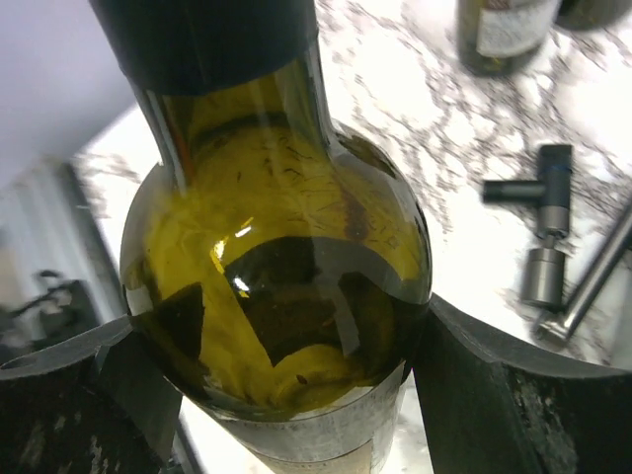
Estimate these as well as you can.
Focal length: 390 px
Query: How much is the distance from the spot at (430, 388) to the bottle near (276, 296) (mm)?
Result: 59 mm
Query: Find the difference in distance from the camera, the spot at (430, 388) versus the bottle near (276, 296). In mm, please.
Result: 31 mm
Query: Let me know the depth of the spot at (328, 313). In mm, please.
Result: 80 mm
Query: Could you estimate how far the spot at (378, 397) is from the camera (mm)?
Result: 101 mm
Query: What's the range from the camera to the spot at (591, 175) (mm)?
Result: 302 mm
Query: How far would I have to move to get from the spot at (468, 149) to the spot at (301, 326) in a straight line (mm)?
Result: 305 mm
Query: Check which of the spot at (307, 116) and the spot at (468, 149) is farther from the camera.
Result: the spot at (468, 149)
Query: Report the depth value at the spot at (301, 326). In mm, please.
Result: 80 mm
